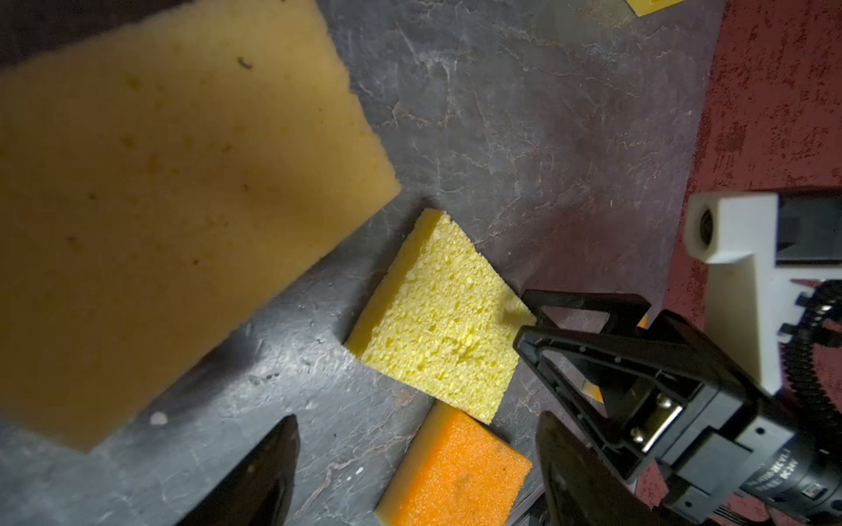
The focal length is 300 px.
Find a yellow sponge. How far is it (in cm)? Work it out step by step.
Location: (440, 322)
Endpoints: (415, 387), (485, 260)
Apparent size = √((485 - 415)² + (387 - 260)²) = 145 px
True size ≈ 7.3 cm
Depth = focal length × true size / apparent size = 300 × 7.3 / 145 = 15.1 cm
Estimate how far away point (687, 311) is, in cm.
50.2
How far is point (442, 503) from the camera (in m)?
0.17
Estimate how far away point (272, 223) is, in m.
0.09
